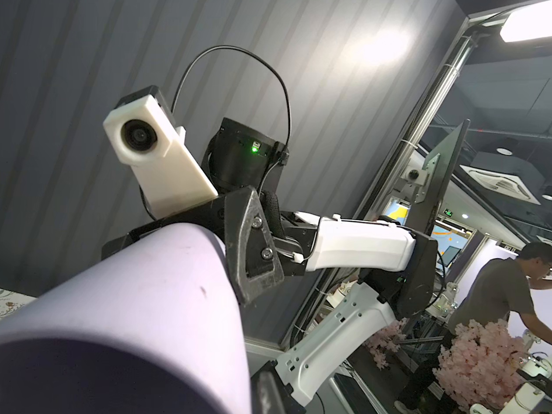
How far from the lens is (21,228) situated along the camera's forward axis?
509mm

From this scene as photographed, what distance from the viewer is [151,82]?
53.2cm

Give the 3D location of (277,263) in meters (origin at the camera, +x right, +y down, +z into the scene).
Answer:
(0.000, 0.036, 0.196)

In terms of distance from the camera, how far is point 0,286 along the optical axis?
20.53 inches

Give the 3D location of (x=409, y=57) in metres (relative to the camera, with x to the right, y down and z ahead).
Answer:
(0.306, -0.323, 0.735)

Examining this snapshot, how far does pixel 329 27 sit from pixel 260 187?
19.35 inches

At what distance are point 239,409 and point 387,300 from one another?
427 millimetres

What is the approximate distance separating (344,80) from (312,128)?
0.12 metres

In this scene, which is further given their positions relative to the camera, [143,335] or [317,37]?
[317,37]

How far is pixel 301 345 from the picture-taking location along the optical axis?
46.0cm

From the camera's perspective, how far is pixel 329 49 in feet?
2.13

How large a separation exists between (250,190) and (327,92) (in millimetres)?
551

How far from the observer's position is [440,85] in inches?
30.38

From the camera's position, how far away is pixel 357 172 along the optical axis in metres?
0.78

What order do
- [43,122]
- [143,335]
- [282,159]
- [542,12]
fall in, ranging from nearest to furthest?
[143,335] → [282,159] → [43,122] → [542,12]

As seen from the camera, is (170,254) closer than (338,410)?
Yes

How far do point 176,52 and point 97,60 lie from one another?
135mm

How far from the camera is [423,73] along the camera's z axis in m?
0.77

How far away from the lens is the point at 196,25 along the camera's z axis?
0.54m

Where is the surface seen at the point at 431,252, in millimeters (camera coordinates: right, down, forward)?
(214, 62, 430)

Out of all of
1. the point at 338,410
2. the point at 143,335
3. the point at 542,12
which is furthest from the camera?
the point at 338,410

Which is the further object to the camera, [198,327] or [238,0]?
[238,0]

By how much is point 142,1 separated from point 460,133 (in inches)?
25.40
